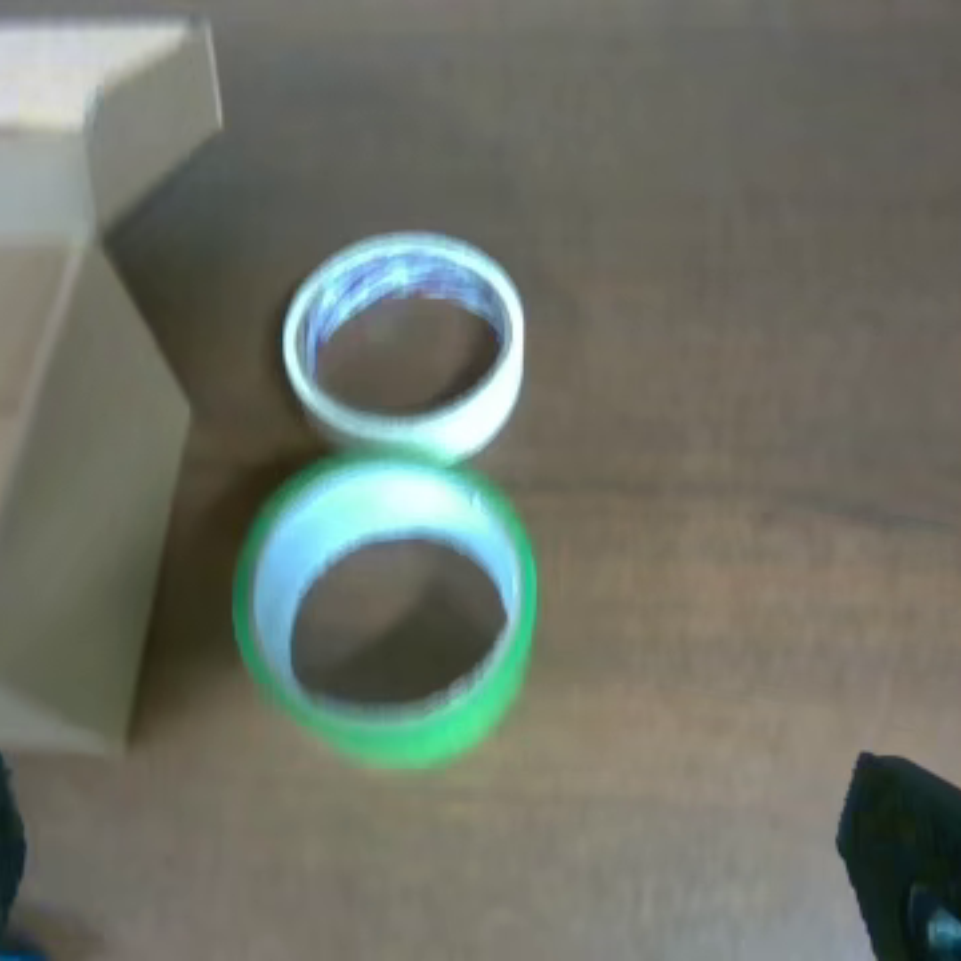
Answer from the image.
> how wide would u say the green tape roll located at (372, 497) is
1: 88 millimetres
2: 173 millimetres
1
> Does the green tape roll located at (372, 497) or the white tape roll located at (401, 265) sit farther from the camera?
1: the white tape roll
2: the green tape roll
1
